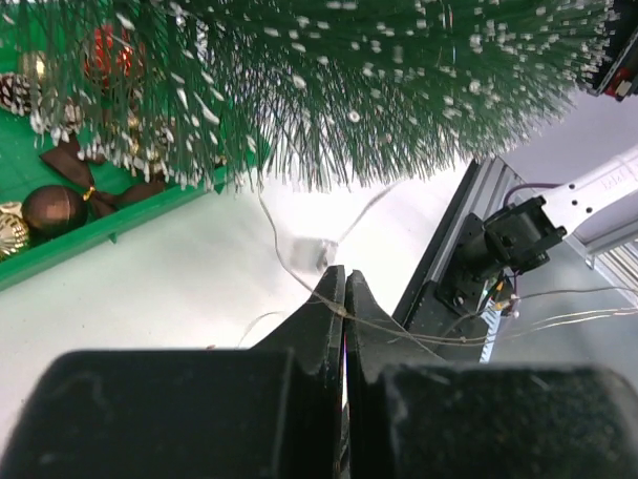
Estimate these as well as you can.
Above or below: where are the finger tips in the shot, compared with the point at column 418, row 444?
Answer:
above
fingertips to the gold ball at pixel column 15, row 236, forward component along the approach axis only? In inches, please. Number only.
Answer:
4.8
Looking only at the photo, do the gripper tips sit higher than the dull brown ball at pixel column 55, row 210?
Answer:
no
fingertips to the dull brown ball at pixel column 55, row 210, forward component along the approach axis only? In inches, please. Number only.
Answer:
5.8
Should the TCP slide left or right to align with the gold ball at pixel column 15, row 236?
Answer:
left
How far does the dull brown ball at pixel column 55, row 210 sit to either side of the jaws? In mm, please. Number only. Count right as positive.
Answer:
-244
